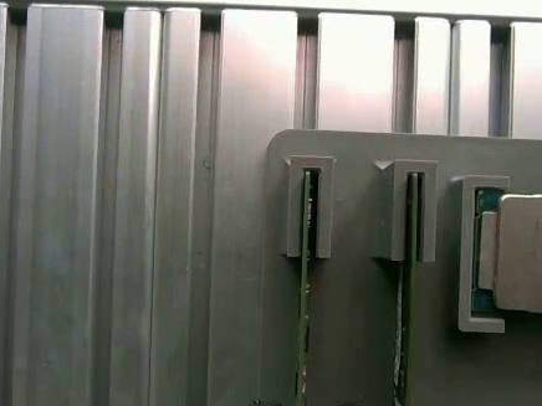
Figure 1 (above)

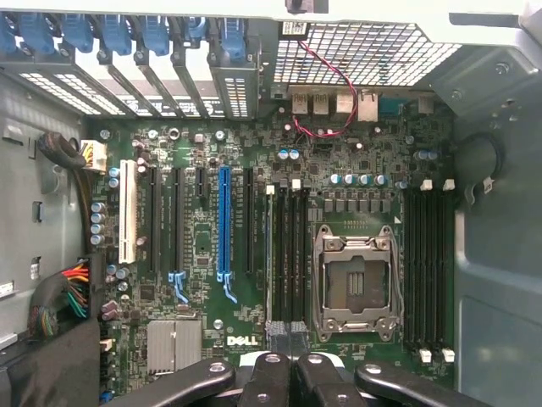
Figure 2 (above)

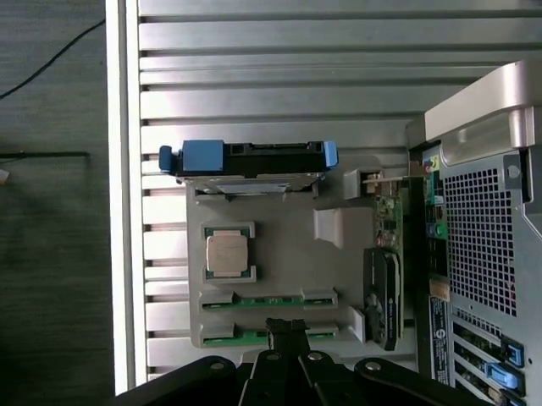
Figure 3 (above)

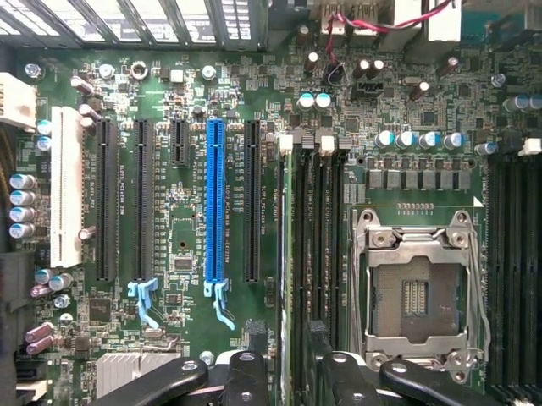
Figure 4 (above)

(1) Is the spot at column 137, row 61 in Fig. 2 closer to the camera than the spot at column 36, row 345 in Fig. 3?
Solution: yes
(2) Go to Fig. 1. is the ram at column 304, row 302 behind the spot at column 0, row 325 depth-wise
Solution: no
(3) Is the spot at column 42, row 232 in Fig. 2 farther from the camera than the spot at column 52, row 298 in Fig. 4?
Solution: yes
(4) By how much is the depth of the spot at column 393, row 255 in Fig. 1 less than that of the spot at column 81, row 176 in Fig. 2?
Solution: 10.8 centimetres
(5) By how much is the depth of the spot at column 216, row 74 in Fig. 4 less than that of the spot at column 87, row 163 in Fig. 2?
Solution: 6.6 centimetres
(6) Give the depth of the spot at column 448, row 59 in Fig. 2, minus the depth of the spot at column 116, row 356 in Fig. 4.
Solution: 3.2 centimetres
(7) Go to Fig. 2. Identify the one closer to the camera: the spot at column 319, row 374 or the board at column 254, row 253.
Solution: the spot at column 319, row 374
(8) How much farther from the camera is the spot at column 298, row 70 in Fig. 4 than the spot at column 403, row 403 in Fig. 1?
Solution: 2.8 centimetres
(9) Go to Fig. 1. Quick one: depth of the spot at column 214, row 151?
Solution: 20.2 centimetres
